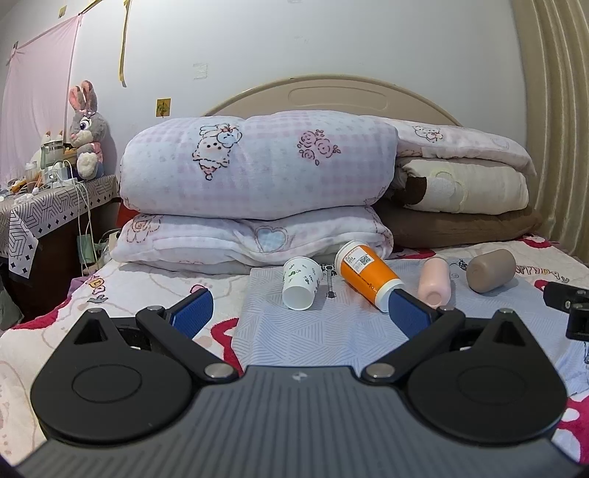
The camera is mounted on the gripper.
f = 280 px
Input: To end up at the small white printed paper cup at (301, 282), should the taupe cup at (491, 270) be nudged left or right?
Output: left
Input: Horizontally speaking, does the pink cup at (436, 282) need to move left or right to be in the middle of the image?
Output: left
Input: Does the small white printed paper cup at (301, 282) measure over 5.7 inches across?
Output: no
